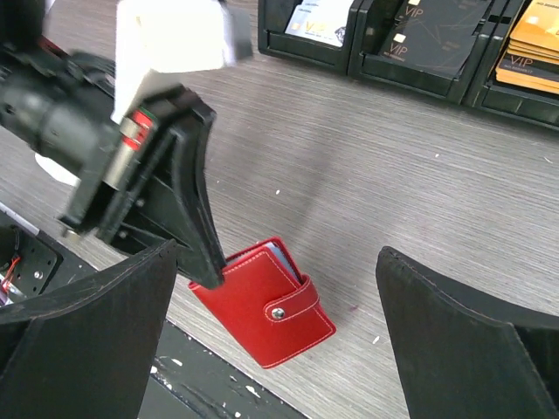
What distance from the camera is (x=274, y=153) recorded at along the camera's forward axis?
402mm

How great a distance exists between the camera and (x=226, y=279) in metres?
0.24

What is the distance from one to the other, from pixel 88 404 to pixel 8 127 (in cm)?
16.6

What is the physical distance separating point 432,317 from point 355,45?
1.038 ft

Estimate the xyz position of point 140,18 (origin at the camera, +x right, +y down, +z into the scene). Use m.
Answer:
(-0.061, -0.083, 0.147)

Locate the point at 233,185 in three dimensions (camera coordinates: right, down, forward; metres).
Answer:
(-0.056, -0.028, 0.409)

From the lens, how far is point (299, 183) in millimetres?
384

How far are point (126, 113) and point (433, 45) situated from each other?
33.2cm

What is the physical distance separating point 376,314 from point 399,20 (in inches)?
12.49

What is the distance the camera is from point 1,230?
18.47 inches

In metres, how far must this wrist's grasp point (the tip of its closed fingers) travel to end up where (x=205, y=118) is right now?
0.10

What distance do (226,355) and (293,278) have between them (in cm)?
17.4

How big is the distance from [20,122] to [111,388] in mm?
154

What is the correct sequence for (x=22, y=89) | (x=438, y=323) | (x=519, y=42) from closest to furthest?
1. (x=438, y=323)
2. (x=22, y=89)
3. (x=519, y=42)

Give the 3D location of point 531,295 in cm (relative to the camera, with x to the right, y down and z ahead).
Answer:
(21.7, 7.5, 29.2)

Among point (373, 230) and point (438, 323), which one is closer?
point (438, 323)

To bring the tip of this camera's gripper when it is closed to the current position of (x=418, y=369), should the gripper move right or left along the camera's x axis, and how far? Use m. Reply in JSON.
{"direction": "right", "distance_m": 0.045}

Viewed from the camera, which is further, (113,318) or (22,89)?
(22,89)

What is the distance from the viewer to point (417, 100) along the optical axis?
0.36 metres

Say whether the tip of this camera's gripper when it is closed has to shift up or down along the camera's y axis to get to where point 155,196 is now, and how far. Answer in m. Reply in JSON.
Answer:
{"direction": "up", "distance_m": 0.025}

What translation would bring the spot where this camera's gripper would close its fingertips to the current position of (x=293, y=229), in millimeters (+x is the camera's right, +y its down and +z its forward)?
(17, 4, 224)

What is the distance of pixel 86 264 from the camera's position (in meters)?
0.45

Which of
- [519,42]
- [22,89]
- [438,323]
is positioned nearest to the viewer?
[438,323]

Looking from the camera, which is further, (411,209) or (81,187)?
(411,209)

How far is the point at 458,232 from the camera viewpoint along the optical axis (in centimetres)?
32.2

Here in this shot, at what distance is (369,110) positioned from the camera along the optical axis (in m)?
0.38

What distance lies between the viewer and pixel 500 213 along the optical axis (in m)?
0.31
